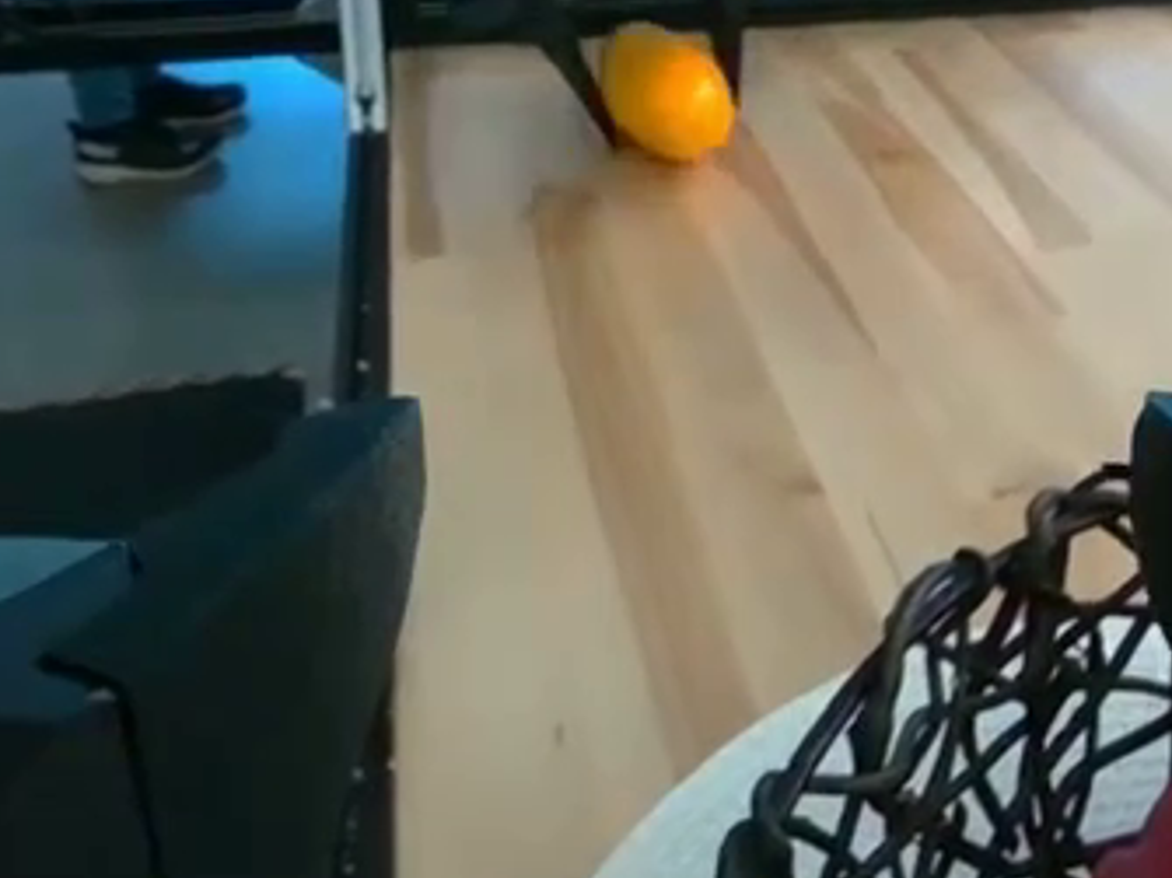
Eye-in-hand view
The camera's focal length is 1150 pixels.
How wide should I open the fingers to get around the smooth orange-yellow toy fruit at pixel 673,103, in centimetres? Maybe 6.1 cm.
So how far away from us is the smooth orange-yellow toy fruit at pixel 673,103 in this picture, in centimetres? I'd estimate 56.0 cm.
